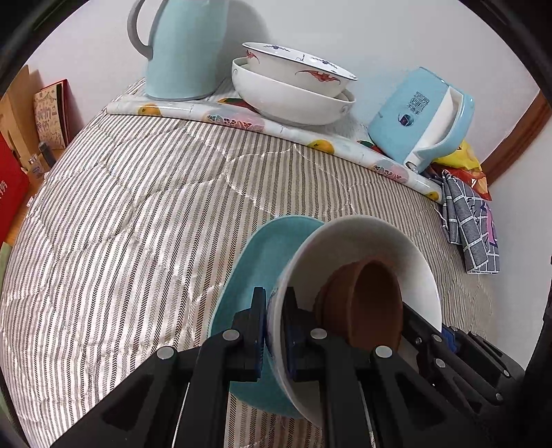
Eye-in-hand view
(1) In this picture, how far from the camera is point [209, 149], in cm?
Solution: 22.5 cm
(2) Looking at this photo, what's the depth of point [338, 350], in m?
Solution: 0.068 m
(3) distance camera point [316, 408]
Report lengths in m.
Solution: 0.071 m
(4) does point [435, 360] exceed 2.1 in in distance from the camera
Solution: yep
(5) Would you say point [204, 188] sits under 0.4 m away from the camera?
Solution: yep
